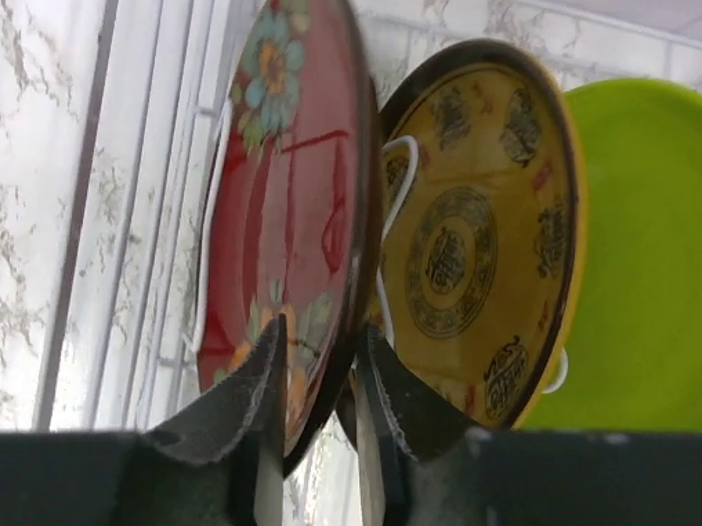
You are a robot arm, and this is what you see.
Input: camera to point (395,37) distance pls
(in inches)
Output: about 10.9 inches
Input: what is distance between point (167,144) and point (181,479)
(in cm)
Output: about 23.3 centimeters
